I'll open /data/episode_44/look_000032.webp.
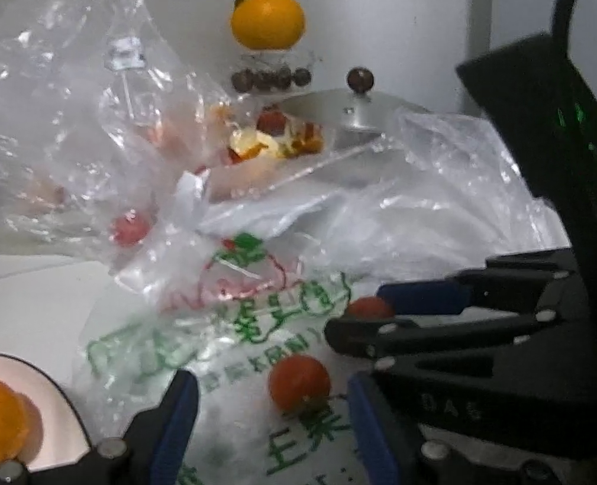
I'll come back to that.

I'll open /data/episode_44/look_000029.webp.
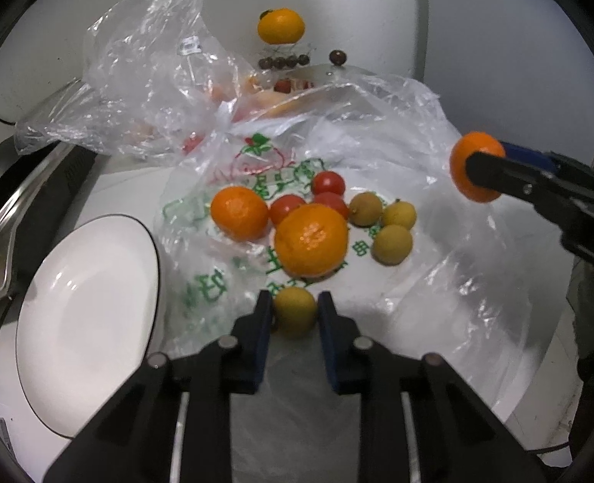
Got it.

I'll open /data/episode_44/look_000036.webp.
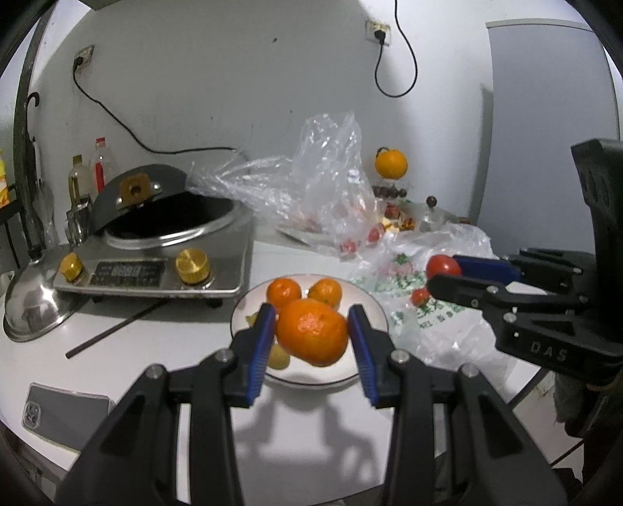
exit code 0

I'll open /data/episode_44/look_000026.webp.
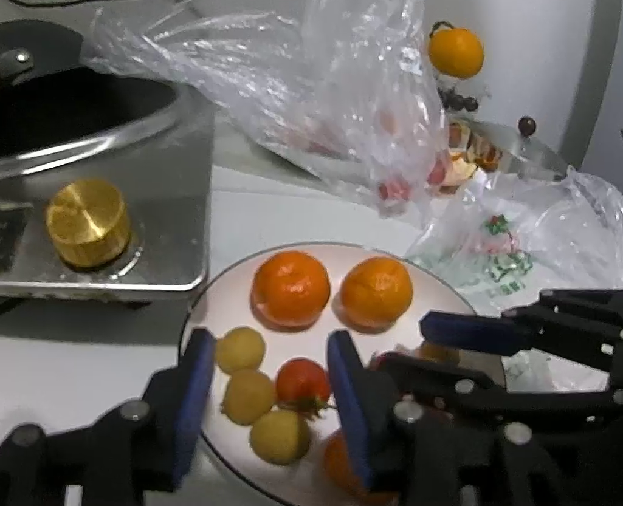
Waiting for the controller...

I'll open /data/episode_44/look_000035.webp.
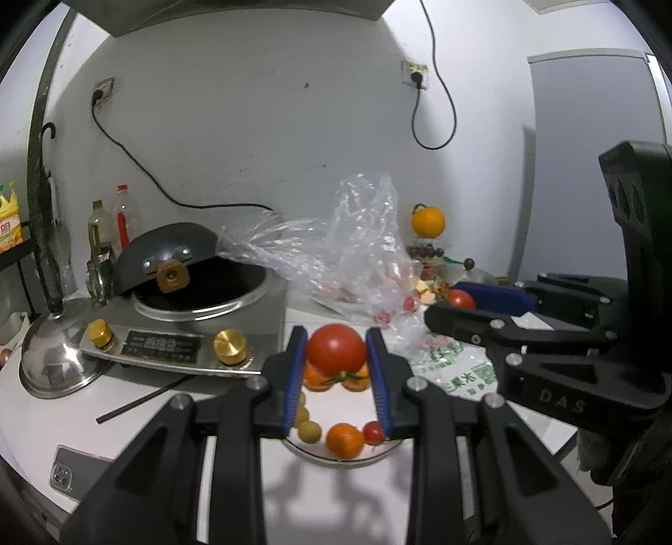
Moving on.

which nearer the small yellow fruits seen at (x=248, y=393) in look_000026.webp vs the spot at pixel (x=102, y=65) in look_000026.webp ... small yellow fruits seen at (x=248, y=393) in look_000026.webp
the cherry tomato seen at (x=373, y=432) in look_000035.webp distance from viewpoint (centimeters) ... 23.2
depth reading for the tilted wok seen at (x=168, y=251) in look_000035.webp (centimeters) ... 38.8
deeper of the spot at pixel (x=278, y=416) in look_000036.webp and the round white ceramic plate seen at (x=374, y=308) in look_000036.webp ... round white ceramic plate seen at (x=374, y=308) in look_000036.webp
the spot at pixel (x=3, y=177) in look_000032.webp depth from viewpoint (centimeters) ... 22.5
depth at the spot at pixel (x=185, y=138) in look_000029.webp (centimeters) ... 23.9
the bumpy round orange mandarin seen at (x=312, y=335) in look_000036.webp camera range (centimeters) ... 10.7
